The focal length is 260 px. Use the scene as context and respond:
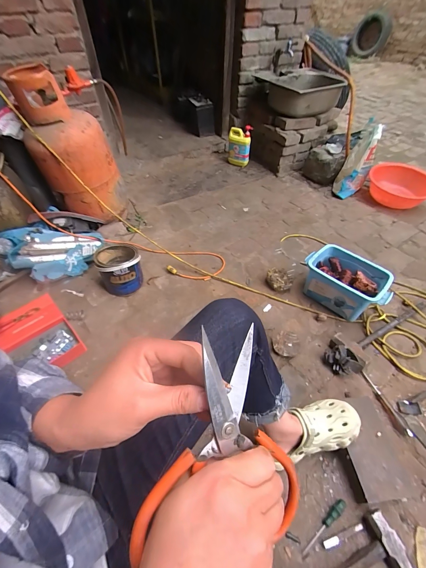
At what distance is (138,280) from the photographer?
1036 mm

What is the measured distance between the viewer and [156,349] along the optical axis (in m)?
0.219

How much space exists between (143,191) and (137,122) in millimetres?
979

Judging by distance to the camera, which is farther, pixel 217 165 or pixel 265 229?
pixel 217 165

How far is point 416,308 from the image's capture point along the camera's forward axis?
93.9 cm

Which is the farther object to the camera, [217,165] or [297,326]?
[217,165]

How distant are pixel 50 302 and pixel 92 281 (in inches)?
6.90

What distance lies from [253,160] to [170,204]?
655mm

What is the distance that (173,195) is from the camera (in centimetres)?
159.3

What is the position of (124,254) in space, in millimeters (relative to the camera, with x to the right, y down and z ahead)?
(-368, -123, 1083)

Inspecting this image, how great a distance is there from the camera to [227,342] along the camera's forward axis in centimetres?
40.3

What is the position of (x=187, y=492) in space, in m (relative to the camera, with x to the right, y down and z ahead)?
(-0.018, 0.146, 0.182)

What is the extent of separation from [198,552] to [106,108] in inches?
76.49

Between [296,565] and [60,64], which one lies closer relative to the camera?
[296,565]

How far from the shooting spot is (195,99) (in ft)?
5.793

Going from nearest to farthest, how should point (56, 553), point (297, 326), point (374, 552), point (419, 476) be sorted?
point (56, 553) < point (374, 552) < point (419, 476) < point (297, 326)

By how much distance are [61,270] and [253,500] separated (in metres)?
1.127

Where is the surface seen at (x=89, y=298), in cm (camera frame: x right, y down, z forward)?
(-49.6, 5.6, 104.0)

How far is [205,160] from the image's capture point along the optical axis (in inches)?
70.88

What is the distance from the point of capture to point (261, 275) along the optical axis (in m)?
1.094

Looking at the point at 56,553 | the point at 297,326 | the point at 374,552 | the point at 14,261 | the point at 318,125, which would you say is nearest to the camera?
the point at 56,553

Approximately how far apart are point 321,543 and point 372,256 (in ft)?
3.275

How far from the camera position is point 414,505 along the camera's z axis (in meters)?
0.588
